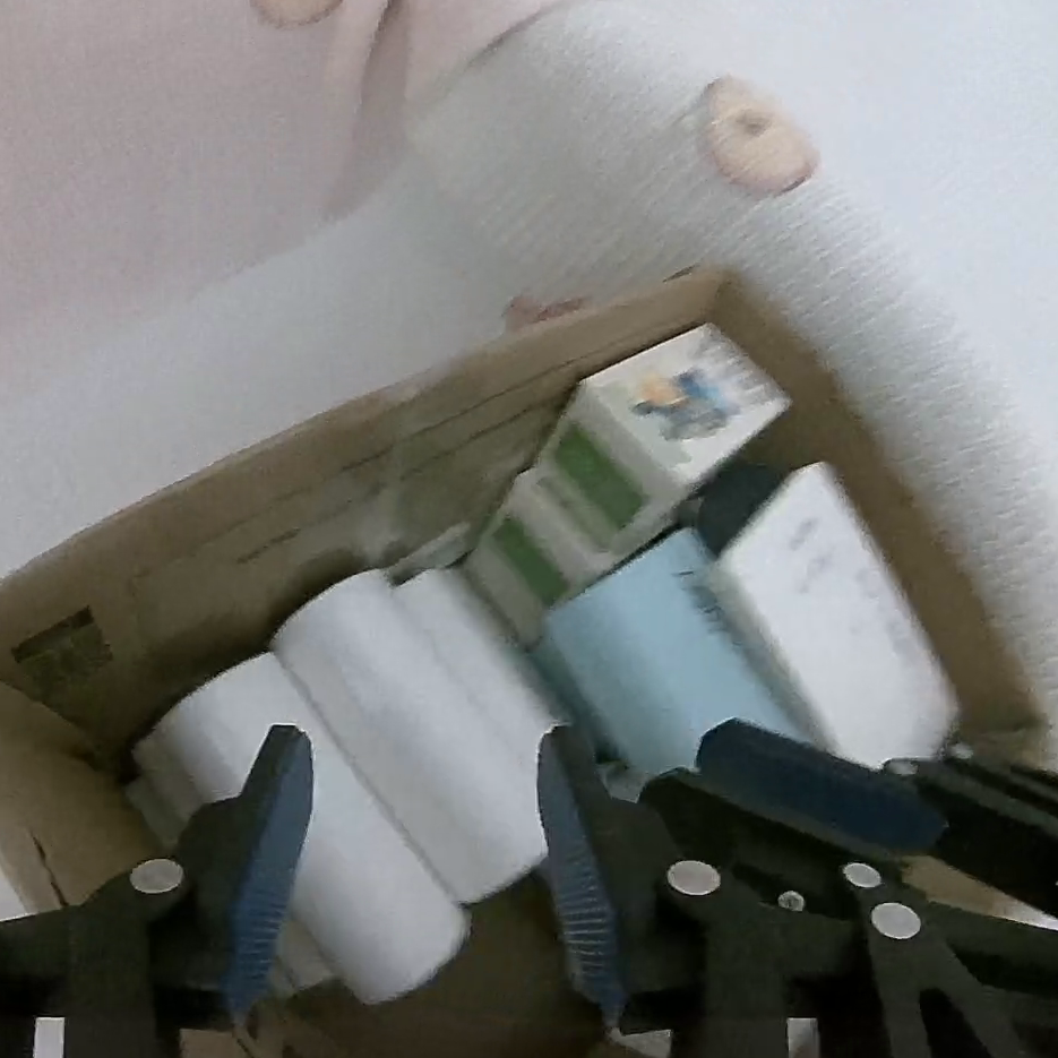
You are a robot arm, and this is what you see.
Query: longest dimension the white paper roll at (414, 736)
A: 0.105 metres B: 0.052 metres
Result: A: 0.105 metres
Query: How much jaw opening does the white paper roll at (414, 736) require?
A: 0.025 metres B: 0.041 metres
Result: B: 0.041 metres
